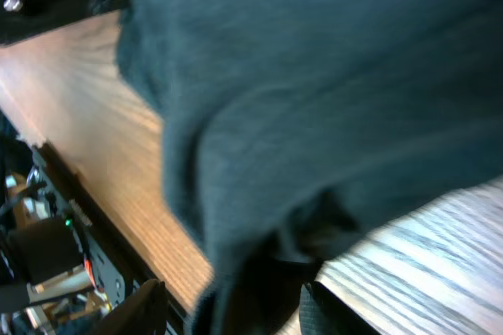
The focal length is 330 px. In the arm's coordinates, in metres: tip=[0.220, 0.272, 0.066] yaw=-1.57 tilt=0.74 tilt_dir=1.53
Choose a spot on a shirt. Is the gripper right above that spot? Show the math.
Shirt: pixel (335, 110)
Where the gripper would land: (326, 223)
Gap right in the image: about -0.003 m
Gap up in the image: about 0.045 m
Image right, in the arm's axes = (cos(yaw), sin(yaw)) = (cos(-1.57), sin(-1.57)) = (0.001, -1.000)
Image up, in the arm's axes = (-sin(yaw), cos(yaw)) = (1.000, 0.001)
Move = gap right * image right + gap up * image up = -0.003 * (0.001, -1.000) + 0.045 * (1.000, 0.001) = (0.045, 0.003) m
New position = tip + move = (0.220, 0.272) + (0.045, 0.003) = (0.265, 0.275) m
Length of the move = sqrt(0.045^2 + 0.003^2) = 0.045 m
Lined up (within 0.02 m)? 0.045 >= 0.02, so no
